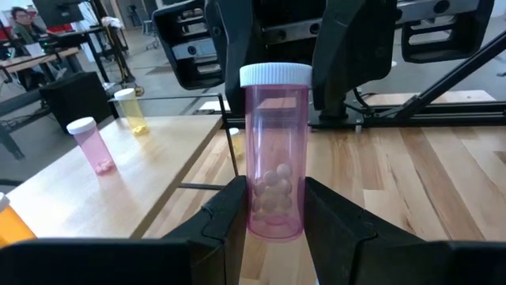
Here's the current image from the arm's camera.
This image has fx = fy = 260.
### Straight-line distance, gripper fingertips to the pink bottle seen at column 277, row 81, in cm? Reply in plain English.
The straight-line distance between the gripper tips and the pink bottle seen at column 277, row 81 is 4.7 centimetres.

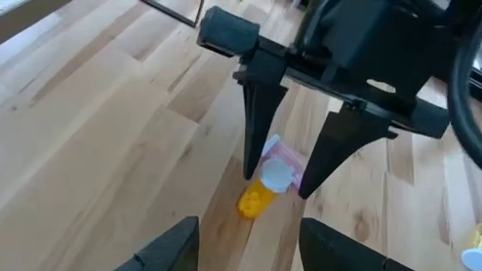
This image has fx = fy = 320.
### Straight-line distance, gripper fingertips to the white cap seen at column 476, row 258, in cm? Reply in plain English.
The straight-line distance between the gripper tips and the white cap seen at column 476, row 258 is 35.0 centimetres.

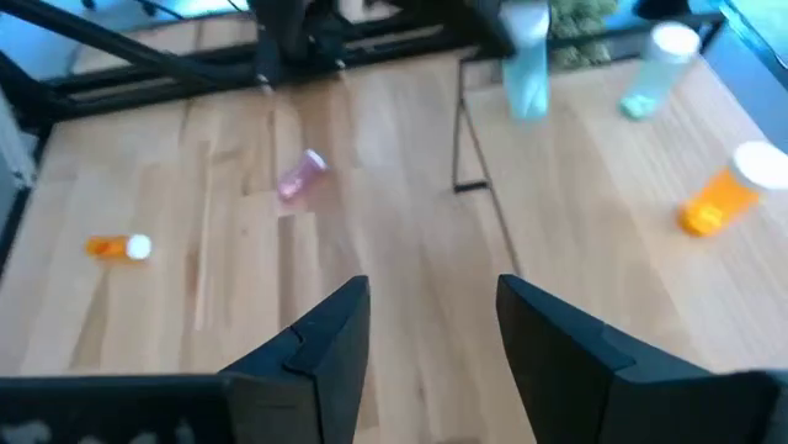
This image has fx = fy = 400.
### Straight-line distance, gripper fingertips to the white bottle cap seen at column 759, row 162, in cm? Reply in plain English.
The straight-line distance between the gripper tips and the white bottle cap seen at column 759, row 162 is 19.9 centimetres.

